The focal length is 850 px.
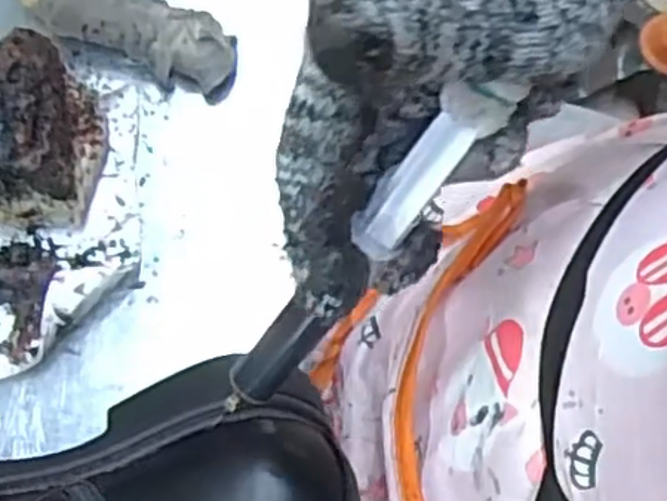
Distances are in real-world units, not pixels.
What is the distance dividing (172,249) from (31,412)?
0.357 ft

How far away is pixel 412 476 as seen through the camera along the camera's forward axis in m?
0.347

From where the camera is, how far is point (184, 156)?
467 millimetres

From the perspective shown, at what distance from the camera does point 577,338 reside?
279 millimetres

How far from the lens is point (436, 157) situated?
0.873 feet

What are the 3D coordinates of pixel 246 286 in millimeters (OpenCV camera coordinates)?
(-46, 19, 450)

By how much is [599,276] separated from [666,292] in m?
0.032

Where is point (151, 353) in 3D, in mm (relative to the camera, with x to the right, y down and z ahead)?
(-93, 53, 429)

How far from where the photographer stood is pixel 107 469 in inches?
12.78

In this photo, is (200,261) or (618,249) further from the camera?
(200,261)

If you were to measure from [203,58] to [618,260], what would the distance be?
0.263 metres

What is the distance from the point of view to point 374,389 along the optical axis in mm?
415

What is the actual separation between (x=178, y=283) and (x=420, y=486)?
0.565 feet

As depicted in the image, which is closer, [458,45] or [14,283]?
[458,45]

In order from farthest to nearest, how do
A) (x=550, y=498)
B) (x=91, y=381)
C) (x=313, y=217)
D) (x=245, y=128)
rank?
(x=245, y=128) > (x=91, y=381) > (x=550, y=498) > (x=313, y=217)

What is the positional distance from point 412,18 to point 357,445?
0.817 ft

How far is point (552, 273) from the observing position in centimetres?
32.1

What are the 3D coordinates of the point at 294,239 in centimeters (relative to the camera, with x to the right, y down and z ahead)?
(-1.2, -0.3, 25.6)

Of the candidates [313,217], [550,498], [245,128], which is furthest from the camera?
[245,128]

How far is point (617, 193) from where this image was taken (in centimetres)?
32.9

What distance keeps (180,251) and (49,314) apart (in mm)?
79

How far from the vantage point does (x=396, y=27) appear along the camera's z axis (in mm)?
202

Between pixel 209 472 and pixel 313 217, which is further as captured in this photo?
pixel 209 472
